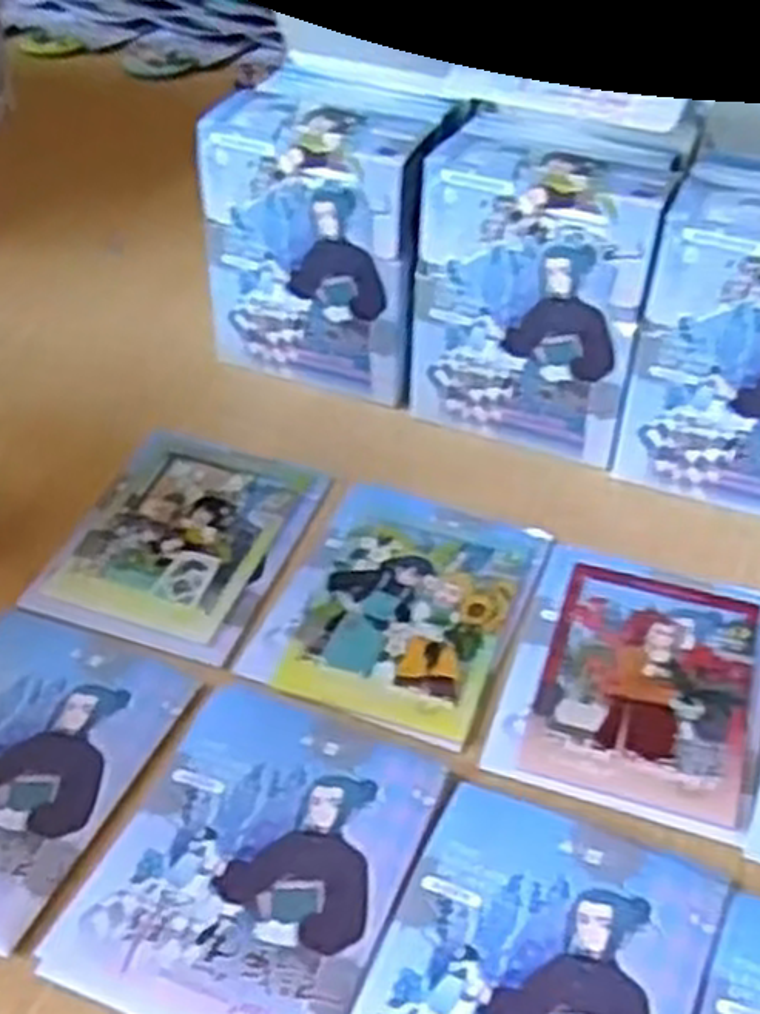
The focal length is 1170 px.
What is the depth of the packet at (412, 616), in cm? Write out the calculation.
Edges: (299, 568), (507, 649)
Actual size ≈ 10.8 cm
Size in the image = sqrt((507 - 299)^2 + (649 - 568)^2) = 223 px
Depth = focal length * actual size / size in the image = 1170 * 10.8 / 223 = 56.7 cm
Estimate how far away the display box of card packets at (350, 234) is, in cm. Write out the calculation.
Edges: (344, 78), (273, 375)
Actual size ≈ 17.6 cm
Size in the image = sqrt((344 - 273)^2 + (375 - 78)^2) = 305 px
Depth = focal length * actual size / size in the image = 1170 * 17.6 / 305 = 67.5 cm
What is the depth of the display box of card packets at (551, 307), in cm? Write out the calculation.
Edges: (568, 119), (482, 436)
Actual size ≈ 17.8 cm
Size in the image = sqrt((568 - 482)^2 + (436 - 119)^2) = 328 px
Depth = focal length * actual size / size in the image = 1170 * 17.8 / 328 = 63.5 cm
